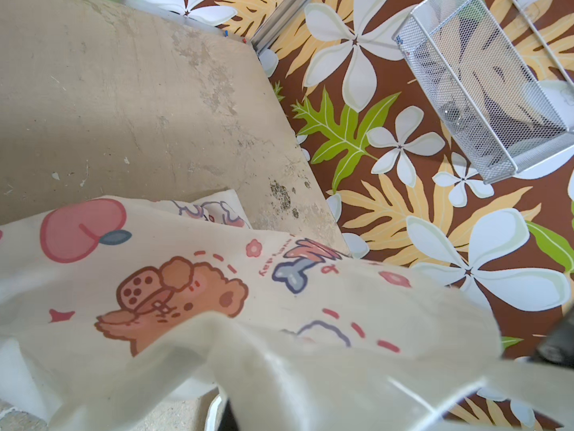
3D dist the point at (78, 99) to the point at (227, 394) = 0.336 m
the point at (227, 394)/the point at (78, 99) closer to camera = the point at (227, 394)
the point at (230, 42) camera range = 0.552 m
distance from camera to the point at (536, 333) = 0.555 m
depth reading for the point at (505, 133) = 0.499 m
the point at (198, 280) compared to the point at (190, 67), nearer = the point at (198, 280)
